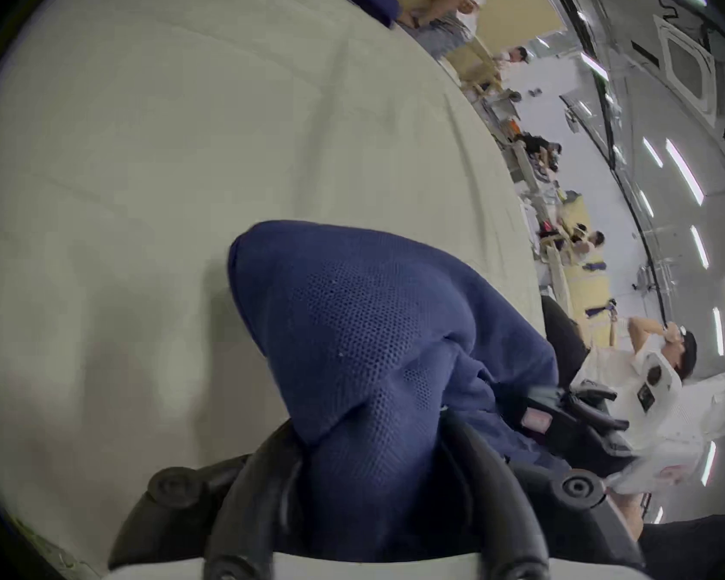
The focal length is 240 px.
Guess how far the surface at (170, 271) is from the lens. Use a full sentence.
The picture puts the surface at (170, 271) at a depth of 3.8 inches.

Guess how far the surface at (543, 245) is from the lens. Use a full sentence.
The picture puts the surface at (543, 245) at a depth of 106.9 inches.

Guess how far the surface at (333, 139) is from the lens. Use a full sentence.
The picture puts the surface at (333, 139) at a depth of 7.2 inches.

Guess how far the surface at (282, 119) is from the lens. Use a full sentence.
The picture puts the surface at (282, 119) at a depth of 6.0 inches.

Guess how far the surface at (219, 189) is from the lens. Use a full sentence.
The picture puts the surface at (219, 189) at a depth of 4.6 inches.

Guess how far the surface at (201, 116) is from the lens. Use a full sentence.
The picture puts the surface at (201, 116) at a depth of 4.3 inches.

